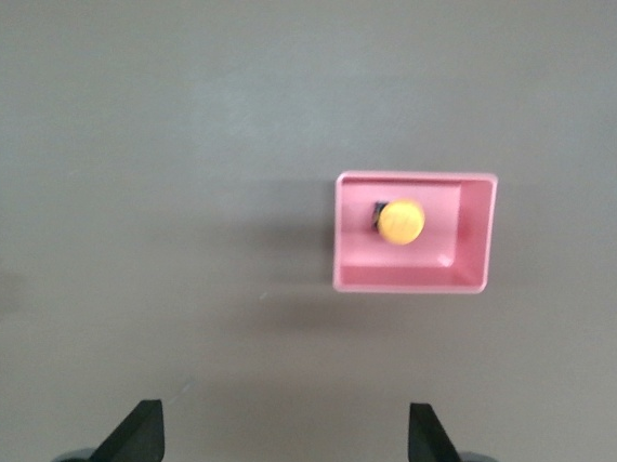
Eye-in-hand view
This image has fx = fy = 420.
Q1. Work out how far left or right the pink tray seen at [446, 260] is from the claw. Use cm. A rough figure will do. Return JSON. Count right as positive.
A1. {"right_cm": 16}

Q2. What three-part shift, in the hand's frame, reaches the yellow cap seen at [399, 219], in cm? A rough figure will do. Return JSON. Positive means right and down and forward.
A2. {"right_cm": 8, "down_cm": -7, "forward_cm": 21}

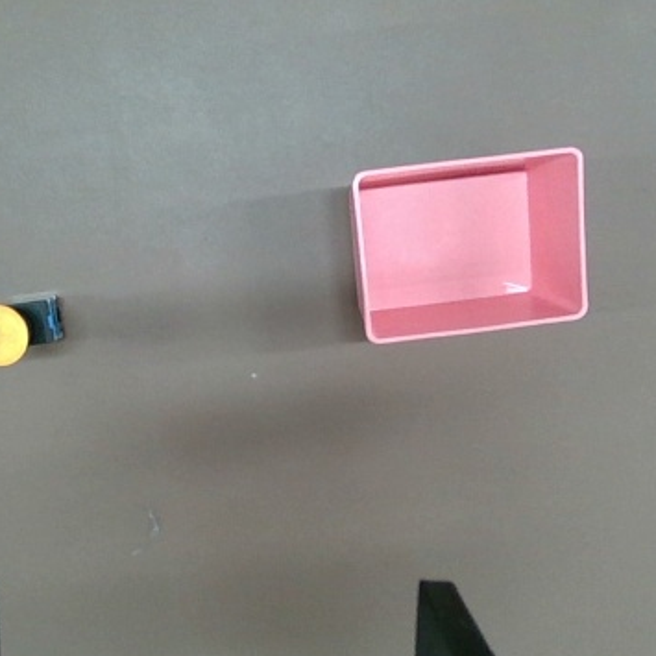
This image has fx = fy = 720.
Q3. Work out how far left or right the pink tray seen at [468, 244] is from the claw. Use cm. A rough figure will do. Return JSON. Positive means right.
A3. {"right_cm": 16}

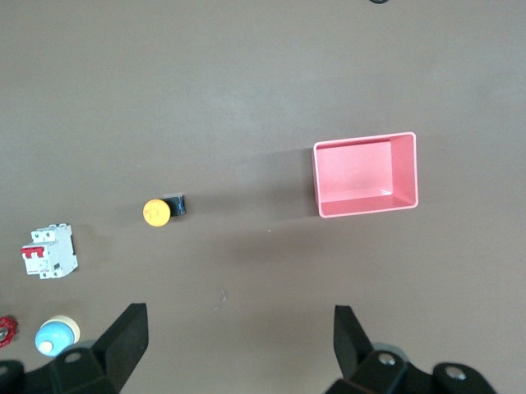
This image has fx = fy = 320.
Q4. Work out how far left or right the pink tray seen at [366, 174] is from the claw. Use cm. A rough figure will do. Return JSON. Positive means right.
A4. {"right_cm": 18}

